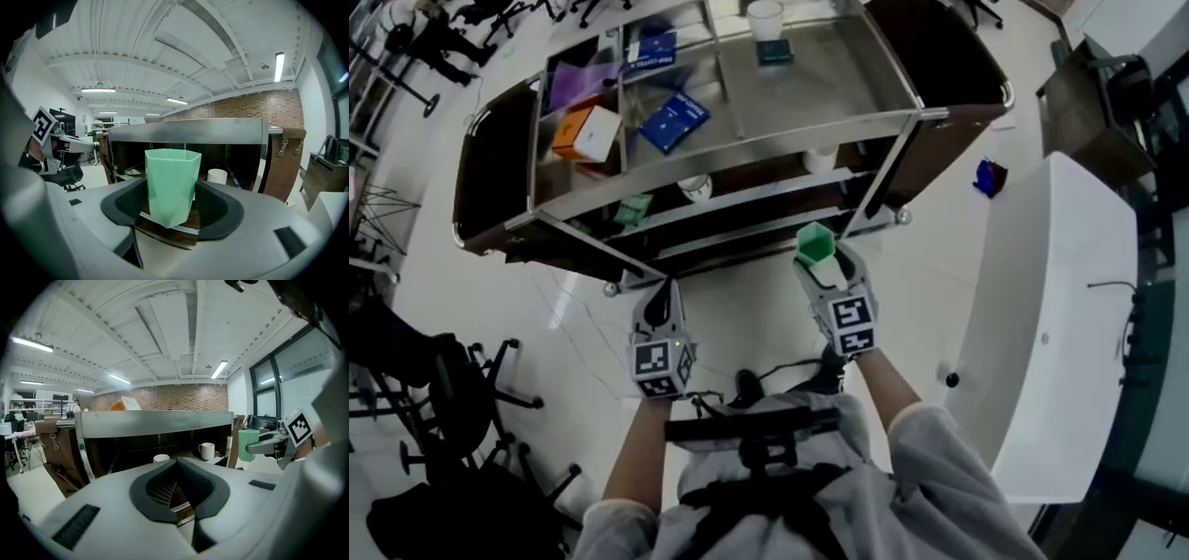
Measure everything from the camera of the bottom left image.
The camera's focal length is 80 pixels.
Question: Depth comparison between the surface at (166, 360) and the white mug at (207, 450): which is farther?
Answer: the surface at (166, 360)

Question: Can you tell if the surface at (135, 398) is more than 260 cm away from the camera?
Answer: yes

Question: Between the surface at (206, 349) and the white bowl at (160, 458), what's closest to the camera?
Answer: the white bowl at (160, 458)

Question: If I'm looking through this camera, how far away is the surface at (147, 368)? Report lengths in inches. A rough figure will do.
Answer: 110 in

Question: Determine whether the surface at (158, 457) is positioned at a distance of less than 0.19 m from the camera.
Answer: no

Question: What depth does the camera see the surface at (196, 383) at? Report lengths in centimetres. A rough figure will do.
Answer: 366 cm

